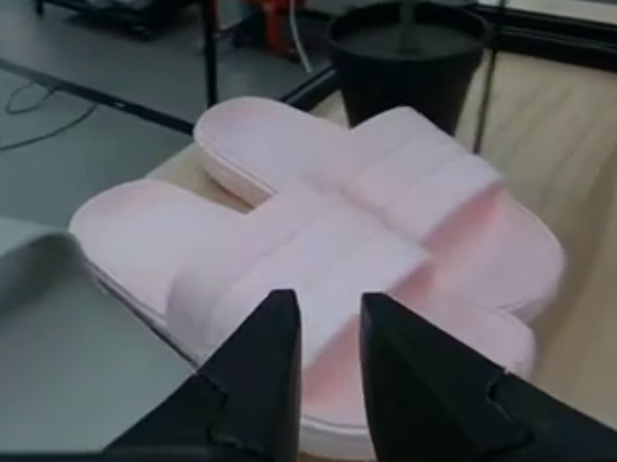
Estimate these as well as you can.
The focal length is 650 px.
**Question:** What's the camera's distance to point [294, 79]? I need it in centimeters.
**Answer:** approx. 276.7 centimeters

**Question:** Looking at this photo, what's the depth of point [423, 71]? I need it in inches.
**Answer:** approx. 17.8 inches

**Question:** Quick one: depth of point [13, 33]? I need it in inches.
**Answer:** approx. 131.4 inches

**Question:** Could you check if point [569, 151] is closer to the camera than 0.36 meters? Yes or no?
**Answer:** no

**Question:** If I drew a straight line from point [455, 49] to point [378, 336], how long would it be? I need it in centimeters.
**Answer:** approx. 40.9 centimeters

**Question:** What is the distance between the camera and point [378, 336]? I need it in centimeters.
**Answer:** approx. 9.2 centimeters

